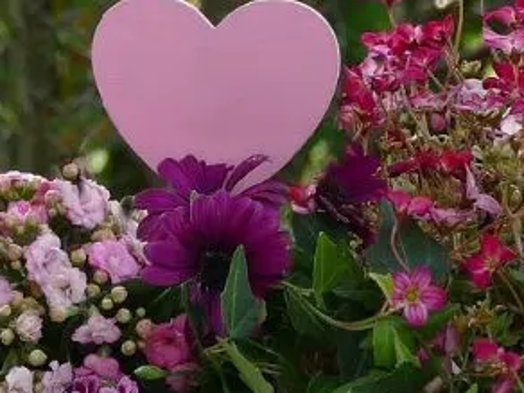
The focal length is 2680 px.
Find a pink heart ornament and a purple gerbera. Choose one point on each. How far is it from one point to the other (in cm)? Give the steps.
Pink heart ornament: at (216, 79), depth: about 92.4 cm
Purple gerbera: at (216, 246), depth: about 86.8 cm
Offset across the image: about 5.4 cm
Depth offset = 92.4 - 86.8 = 5.6 cm
Distance = sqrt(offset across the image^2 + depth offset^2) = sqrt(5.4^2 + 5.6^2) = 7.8 cm
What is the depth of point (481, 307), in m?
0.84
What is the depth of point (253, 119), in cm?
92.4
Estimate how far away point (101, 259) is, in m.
0.89
